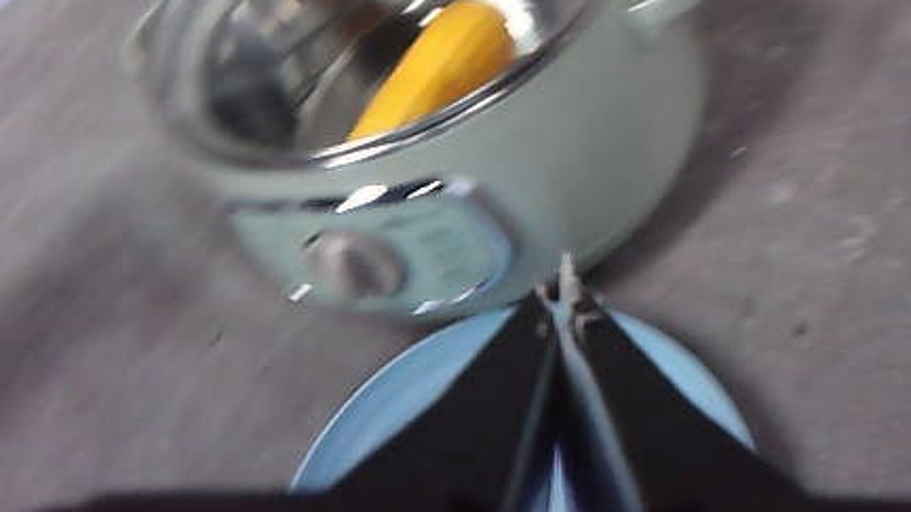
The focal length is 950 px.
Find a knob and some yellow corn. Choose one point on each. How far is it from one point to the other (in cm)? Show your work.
Knob: at (349, 262), depth ≈ 38.1 cm
Yellow corn: at (462, 51), depth ≈ 46.4 cm
Offset across the image ≈ 9.9 cm
Depth offset = 46.4 − 38.1 = 8.3 cm
Distance = √(offset across the image² + depth offset²) = √(9.9² + 8.3²) = 12.9 cm
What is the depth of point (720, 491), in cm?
8.0
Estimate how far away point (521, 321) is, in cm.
11.6
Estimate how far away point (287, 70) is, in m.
0.50
